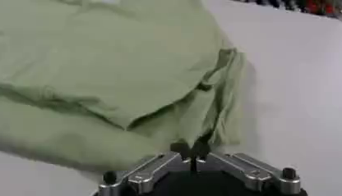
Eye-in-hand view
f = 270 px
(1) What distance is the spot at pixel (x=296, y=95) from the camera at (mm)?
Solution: 352
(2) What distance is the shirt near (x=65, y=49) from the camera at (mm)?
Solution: 376
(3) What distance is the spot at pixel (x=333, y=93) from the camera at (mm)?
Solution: 364
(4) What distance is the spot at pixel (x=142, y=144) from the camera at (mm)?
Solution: 259
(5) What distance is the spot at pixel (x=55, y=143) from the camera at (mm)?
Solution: 248
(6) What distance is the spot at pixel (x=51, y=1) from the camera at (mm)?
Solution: 504
